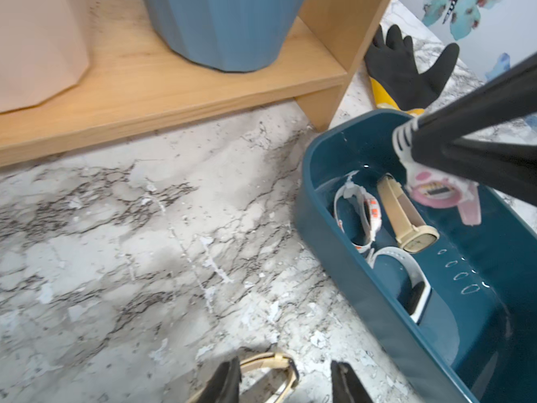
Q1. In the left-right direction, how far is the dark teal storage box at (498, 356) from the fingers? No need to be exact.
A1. Roughly 19 cm to the right.

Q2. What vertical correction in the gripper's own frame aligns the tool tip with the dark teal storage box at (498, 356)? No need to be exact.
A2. Move the gripper 12 cm down.

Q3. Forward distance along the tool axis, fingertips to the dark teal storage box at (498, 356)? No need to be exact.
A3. 10 cm along the approach axis.

